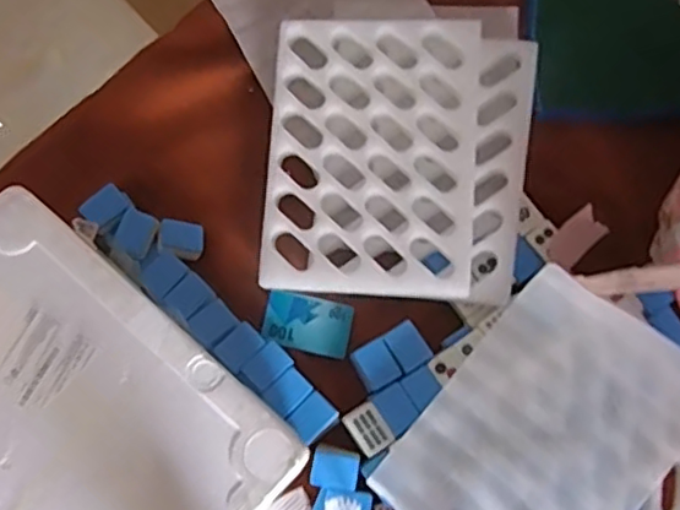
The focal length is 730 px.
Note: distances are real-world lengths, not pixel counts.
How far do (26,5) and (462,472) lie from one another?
1.260 metres

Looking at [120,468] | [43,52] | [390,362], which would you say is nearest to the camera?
[120,468]

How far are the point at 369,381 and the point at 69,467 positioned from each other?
27.7 centimetres

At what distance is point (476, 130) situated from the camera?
0.704 metres

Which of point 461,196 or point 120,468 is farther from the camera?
point 461,196

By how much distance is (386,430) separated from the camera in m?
0.671

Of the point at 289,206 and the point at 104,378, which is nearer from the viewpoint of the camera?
the point at 104,378

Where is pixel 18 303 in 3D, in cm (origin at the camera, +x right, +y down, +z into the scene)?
(-26.1, 3.9, 58.5)

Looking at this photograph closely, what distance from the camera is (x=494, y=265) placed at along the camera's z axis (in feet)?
2.353

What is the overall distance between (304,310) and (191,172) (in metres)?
0.195

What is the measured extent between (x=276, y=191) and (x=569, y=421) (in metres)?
0.349

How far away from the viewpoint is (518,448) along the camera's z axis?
640mm

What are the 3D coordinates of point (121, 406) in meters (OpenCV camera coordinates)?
(-0.174, 0.121, 0.571)

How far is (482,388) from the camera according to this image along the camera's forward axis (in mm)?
650

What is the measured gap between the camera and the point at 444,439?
2.086 feet

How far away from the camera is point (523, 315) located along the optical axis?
65.9 cm

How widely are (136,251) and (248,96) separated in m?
0.208

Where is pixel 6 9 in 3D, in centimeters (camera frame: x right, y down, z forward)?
(-64.3, -47.3, 142.1)

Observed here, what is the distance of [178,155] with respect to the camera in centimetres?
77.6

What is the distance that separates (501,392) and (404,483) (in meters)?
0.119

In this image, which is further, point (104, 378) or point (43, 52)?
point (43, 52)

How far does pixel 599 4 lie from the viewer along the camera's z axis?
80.3 centimetres

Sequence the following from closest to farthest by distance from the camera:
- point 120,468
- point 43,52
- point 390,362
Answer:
point 120,468 → point 390,362 → point 43,52
